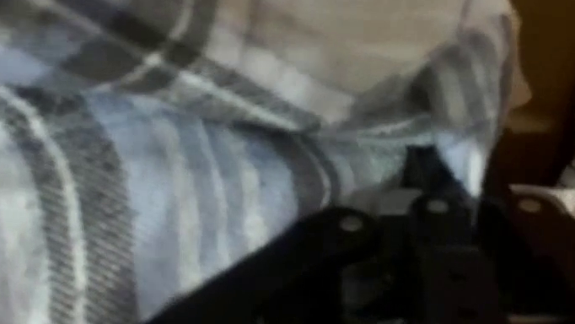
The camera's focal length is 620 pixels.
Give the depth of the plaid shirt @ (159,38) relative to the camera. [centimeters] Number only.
16.1
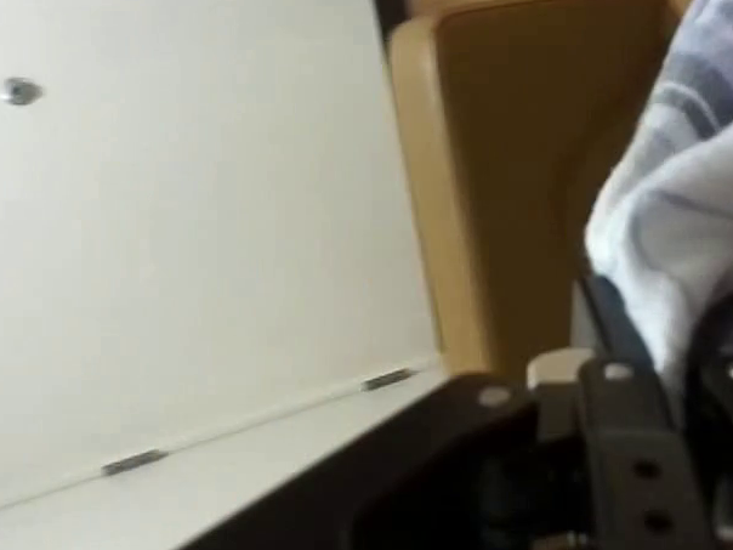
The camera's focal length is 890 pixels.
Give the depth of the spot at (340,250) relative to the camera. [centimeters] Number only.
234.7
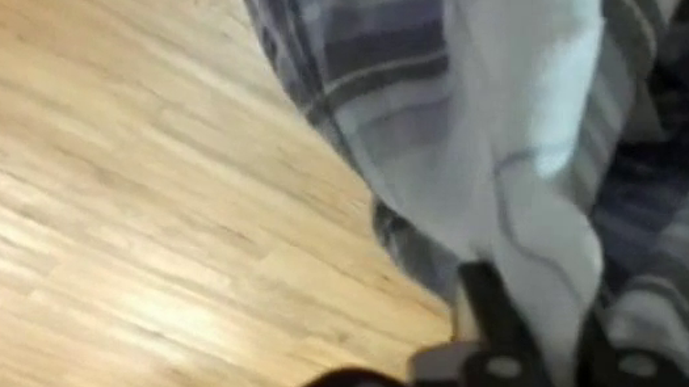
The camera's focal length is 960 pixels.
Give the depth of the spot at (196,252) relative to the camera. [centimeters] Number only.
199.1
